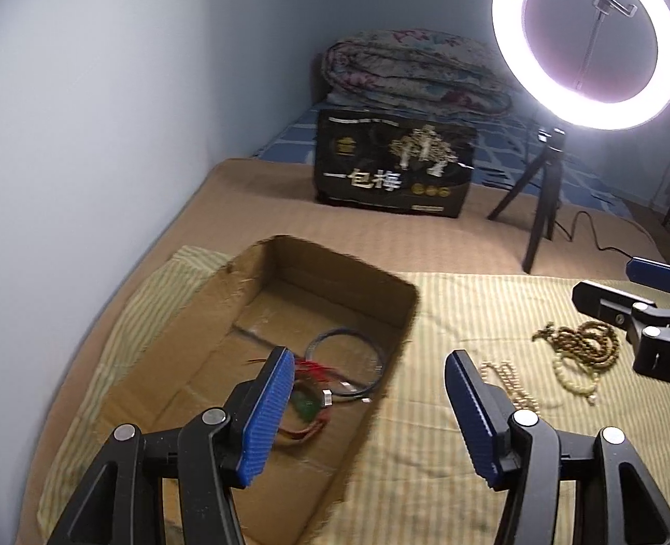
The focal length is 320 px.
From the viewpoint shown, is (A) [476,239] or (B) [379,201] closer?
(A) [476,239]

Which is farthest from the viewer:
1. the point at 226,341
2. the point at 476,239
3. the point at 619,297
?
the point at 476,239

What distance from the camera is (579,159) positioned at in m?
0.832

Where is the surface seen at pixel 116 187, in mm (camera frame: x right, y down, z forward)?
(-286, -107, 332)

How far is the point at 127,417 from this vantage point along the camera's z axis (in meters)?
0.195

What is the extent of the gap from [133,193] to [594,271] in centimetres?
69.4

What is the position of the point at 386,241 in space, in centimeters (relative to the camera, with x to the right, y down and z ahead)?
(7.0, -4.2, 42.6)

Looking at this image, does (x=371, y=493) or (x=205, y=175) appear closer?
(x=371, y=493)

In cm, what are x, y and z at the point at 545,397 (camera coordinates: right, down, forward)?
(20.0, 12.3, 24.2)

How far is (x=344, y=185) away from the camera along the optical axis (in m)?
0.462

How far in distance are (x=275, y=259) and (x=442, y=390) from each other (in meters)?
0.212

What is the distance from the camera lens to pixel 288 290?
0.339 m

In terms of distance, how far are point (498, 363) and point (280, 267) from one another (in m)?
0.249

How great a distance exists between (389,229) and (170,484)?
0.405 metres

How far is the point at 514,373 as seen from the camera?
0.265m

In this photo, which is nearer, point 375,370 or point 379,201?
point 375,370

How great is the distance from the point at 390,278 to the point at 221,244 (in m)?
0.247

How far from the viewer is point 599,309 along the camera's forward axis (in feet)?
0.371

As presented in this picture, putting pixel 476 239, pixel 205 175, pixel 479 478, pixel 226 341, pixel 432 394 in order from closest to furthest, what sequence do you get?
pixel 479 478, pixel 432 394, pixel 226 341, pixel 476 239, pixel 205 175

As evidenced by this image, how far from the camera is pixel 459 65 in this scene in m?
0.845

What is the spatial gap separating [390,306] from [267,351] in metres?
0.123

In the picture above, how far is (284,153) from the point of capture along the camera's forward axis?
692 mm

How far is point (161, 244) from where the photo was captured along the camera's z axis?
409 mm
